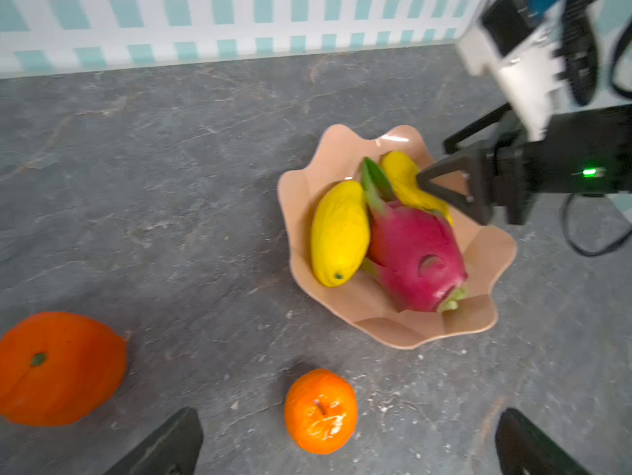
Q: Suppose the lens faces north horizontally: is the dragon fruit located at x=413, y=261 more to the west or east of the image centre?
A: east
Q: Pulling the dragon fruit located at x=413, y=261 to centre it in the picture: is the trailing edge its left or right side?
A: right
